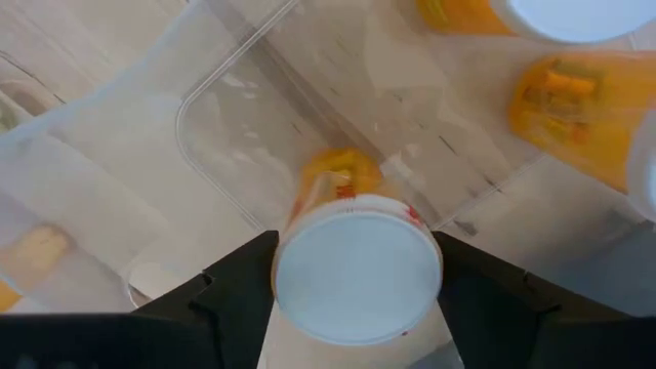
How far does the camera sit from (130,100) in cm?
13.8

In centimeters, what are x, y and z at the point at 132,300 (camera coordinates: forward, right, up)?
(17.8, -10.4, -6.1)

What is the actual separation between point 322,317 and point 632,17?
9.5 centimetres

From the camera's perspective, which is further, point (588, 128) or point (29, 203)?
point (29, 203)

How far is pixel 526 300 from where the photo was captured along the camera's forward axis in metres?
0.06

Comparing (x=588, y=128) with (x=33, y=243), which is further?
(x=33, y=243)

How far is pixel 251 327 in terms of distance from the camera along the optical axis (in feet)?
0.26

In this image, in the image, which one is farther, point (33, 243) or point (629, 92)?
point (33, 243)

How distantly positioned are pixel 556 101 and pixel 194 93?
0.14 m

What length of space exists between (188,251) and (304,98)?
0.315 feet

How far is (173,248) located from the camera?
0.544 feet

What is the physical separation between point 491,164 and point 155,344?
0.491 feet

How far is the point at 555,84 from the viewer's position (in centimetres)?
11.8

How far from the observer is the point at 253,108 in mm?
140

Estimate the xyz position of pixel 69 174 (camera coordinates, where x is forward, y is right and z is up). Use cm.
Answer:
(15.0, -11.7, 0.6)

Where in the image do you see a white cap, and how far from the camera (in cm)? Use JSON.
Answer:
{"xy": [357, 269], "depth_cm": 8.6}

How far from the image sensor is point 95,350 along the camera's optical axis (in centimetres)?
3.5

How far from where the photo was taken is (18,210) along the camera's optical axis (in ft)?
0.51

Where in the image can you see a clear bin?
(221,133)
